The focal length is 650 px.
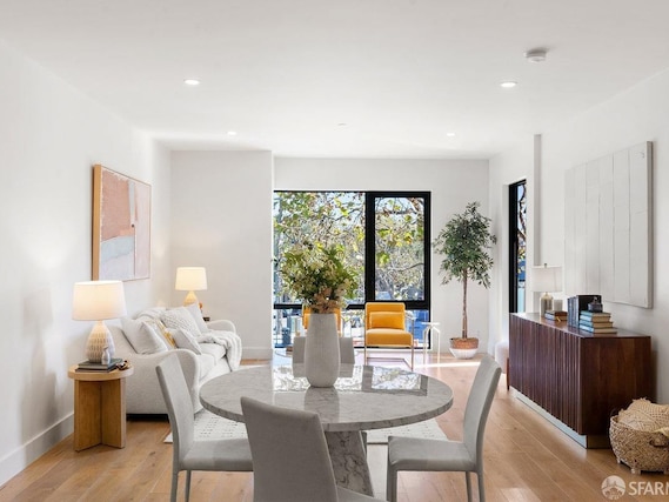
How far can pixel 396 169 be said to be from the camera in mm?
8881

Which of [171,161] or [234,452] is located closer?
[234,452]

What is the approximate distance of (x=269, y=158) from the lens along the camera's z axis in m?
8.16

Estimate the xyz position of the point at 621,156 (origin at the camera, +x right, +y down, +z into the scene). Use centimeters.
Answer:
(218, -72, 498)

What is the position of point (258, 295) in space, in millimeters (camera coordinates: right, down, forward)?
(-957, 559, 8111)

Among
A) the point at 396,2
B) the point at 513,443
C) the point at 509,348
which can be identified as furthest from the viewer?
the point at 509,348

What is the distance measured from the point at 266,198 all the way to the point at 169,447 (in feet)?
13.7

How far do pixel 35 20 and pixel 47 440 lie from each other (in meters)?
2.77

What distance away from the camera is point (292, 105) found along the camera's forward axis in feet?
18.1

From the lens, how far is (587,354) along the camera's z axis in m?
4.56

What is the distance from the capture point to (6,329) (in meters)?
3.89

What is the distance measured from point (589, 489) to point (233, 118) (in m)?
4.23

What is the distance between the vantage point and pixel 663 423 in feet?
13.3

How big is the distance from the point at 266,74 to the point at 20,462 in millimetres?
3012

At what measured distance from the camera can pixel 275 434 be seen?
2.16 metres

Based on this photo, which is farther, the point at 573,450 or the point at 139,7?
the point at 573,450

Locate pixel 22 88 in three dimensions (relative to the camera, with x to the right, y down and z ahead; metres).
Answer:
(-2.00, -1.04, 4.14)

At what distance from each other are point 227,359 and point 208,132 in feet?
7.76

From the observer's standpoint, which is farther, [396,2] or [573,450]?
[573,450]

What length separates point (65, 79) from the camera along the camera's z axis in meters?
4.68

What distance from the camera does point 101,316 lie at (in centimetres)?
451

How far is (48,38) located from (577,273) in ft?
14.9

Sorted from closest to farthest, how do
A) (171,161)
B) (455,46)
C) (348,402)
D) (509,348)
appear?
(348,402) < (455,46) < (509,348) < (171,161)
